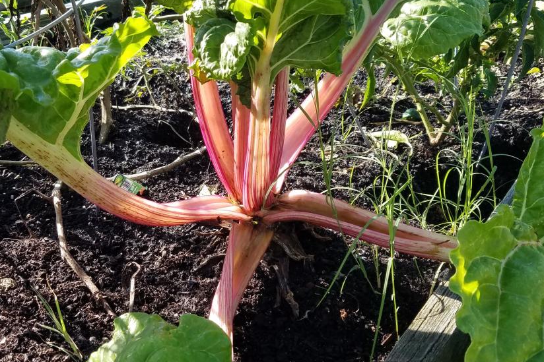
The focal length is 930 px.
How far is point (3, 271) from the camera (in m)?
1.055
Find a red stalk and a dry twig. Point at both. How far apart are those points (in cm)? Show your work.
Red stalk: pixel (113, 191), depth ≈ 97.7 cm
Dry twig: pixel (68, 254), depth ≈ 104.7 cm
Offset across the image ≈ 9.5 cm
Depth offset = 104.7 − 97.7 = 7.0 cm
Total distance = √(offset across the image² + depth offset²) = √(9.5² + 7.0²) = 11.8 cm
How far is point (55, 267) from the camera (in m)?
1.062
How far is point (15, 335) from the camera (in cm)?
95.9
